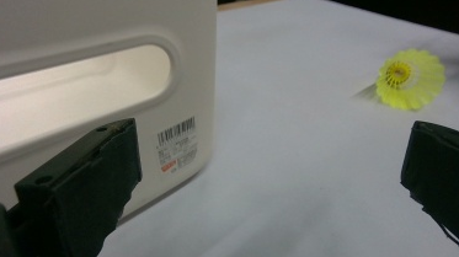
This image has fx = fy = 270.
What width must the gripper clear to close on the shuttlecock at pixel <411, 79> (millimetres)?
Roughly 64 mm.
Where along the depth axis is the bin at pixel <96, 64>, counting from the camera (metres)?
Roughly 0.316 m.
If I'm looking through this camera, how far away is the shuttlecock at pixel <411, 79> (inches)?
Roughly 11.4 in.
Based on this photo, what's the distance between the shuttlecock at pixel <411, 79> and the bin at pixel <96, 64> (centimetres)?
Roughly 36.0 cm.
